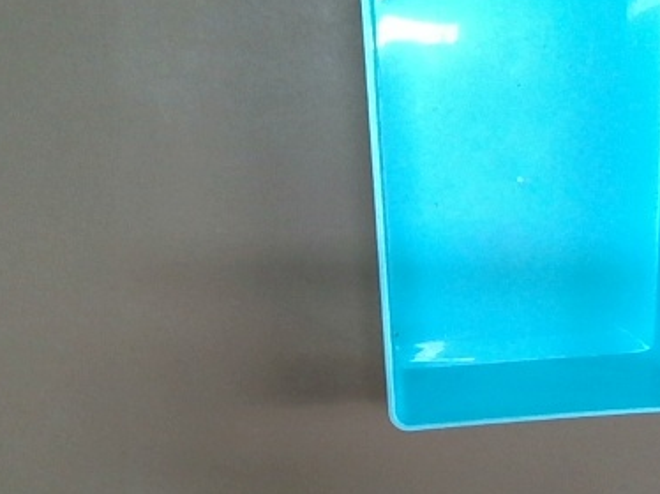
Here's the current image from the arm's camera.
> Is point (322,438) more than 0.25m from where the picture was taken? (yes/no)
yes
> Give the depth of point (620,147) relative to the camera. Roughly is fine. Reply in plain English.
It's roughly 0.53m from the lens.
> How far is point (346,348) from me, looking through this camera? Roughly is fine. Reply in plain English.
It's roughly 0.57m from the lens.
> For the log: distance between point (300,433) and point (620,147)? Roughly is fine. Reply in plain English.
Straight line: 0.35m.
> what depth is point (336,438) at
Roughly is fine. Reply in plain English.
Somewhere near 0.58m.
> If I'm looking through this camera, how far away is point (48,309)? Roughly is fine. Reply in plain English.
Roughly 0.57m from the viewpoint.
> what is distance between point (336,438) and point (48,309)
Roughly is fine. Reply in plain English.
About 0.26m.
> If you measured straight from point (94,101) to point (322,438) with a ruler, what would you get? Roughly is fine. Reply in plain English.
Somewhere around 0.33m.
